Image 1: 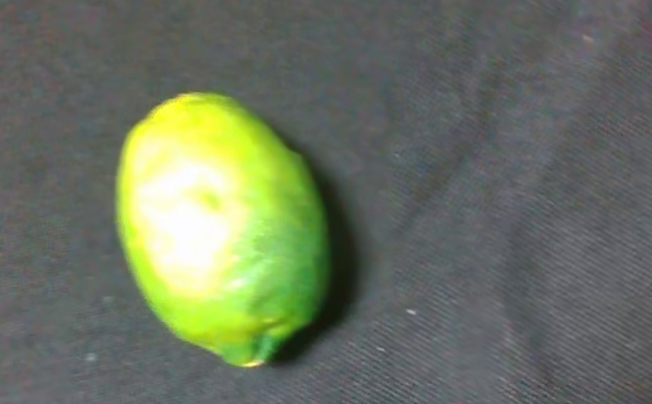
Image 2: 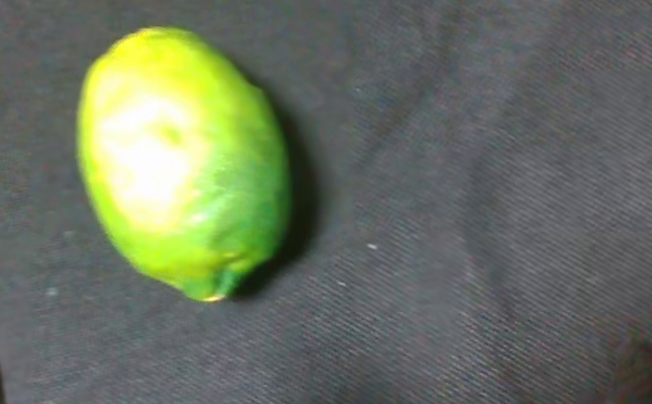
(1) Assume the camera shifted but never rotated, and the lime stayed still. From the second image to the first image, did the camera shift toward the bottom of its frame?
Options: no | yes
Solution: no
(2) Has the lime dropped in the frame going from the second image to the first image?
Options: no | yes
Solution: yes
